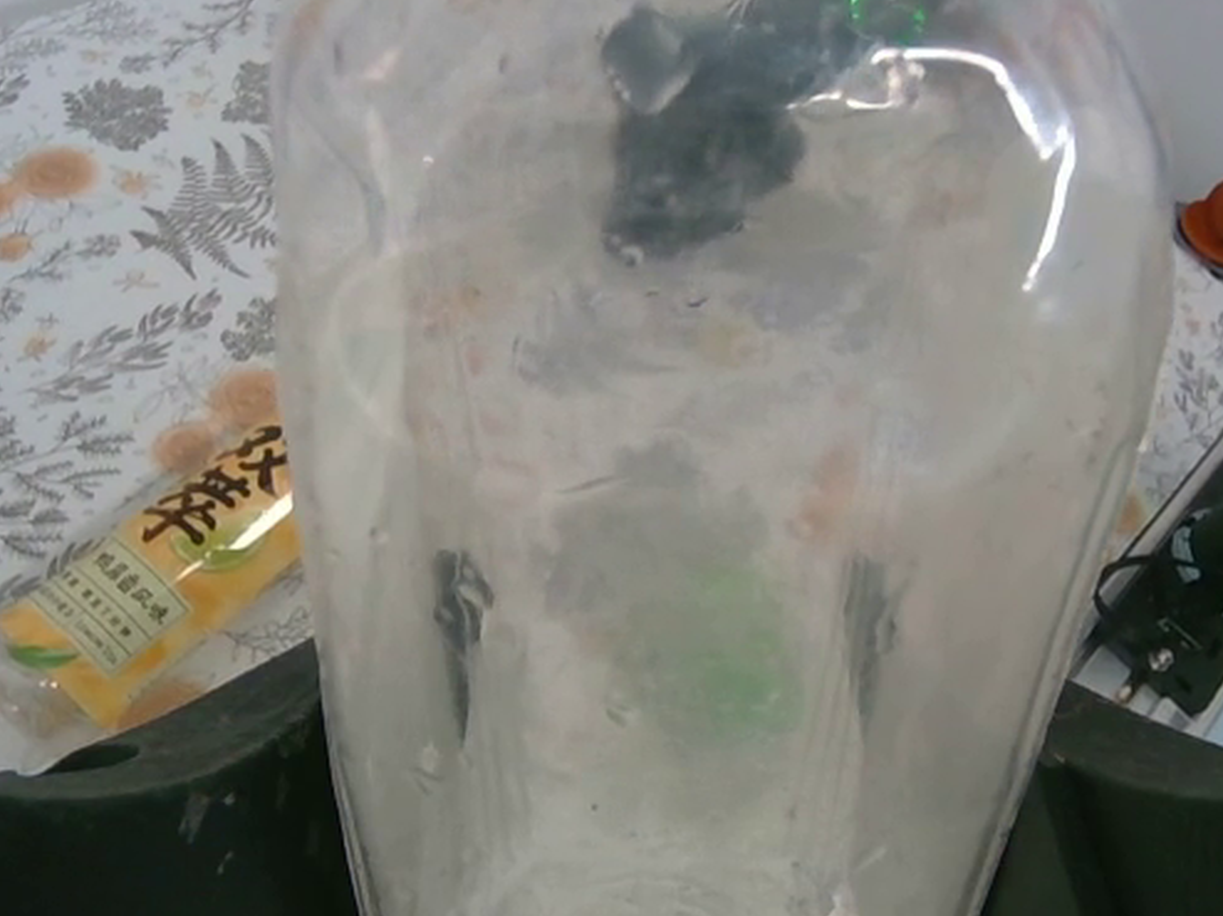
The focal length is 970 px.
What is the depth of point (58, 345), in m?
0.501
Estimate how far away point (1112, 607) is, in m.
0.552
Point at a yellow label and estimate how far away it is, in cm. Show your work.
Location: (191, 560)
Edge pixels: (129, 521), (211, 632)
Span in the image = sqrt((211 - 129)^2 + (632 - 521)^2) = 138 px
Real span ≈ 5.7 cm
Depth = focal length * real span / span in the image = 970 * 5.7 / 138 = 40.1 cm
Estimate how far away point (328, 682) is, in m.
0.094
